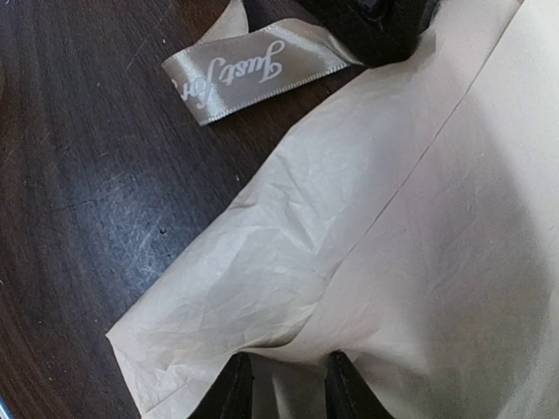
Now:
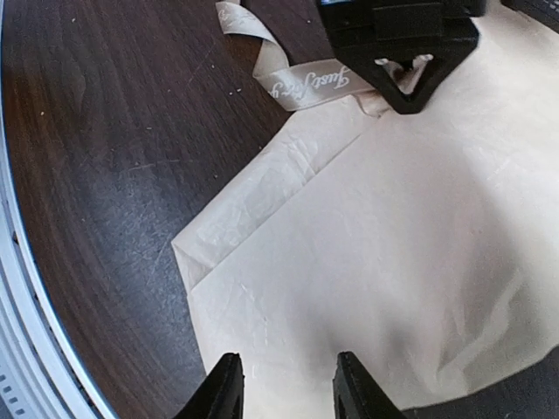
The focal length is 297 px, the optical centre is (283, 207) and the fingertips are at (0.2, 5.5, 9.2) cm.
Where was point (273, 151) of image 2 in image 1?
[261, 203]
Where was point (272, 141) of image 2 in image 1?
[256, 182]
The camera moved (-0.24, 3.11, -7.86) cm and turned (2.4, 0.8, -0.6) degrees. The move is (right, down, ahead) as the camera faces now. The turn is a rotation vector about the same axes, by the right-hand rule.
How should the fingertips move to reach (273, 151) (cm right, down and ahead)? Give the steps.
Match in image 1: (261, 203)
Lens distortion: small
Without the rotation = (261, 203) rotated by (-2.4, -0.8, 0.6) degrees = (257, 215)
Parallax in y = 215 - 151 = 64 px
Pixels from centre = 215 - 207 = 8 px
Depth = (focal length × move down - pixels from centre × move ahead) / parallax = (297 × 3.11 - 8 × (-7.86)) / 64 = (923.67 - (-62.88)) / 64 = 986.55 / 64 = 15.4 cm
Right of the camera = (x - centre x) × depth / focal length = (273 - 283) × 15.4 / 297 = -0.5 cm
Down from the camera = (y - centre y) × depth / focal length = (151 - 207) × 15.4 / 297 = -2.9 cm
From the fingertips = (right, down, depth) - fingertips = (-0.5, -2.9, 15.4) - (0.2, 5.5, 9.2) = (-0.7, -8.4, 6.2) cm
Between the fingers? no
